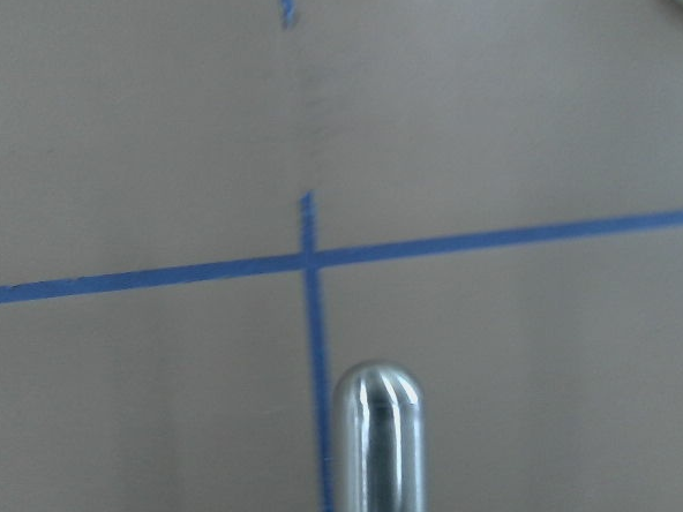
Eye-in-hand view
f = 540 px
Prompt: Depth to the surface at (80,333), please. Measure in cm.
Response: Roughly 29.4 centimetres.

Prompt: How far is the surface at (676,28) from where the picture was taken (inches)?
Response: Roughly 14.0 inches.

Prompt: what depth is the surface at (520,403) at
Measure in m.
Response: The surface at (520,403) sits about 0.309 metres away.

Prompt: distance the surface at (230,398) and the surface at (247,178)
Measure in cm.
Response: They're about 12.6 centimetres apart.

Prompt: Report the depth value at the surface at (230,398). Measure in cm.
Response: 29.4 centimetres, roughly.

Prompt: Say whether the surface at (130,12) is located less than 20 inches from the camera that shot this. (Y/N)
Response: Y.

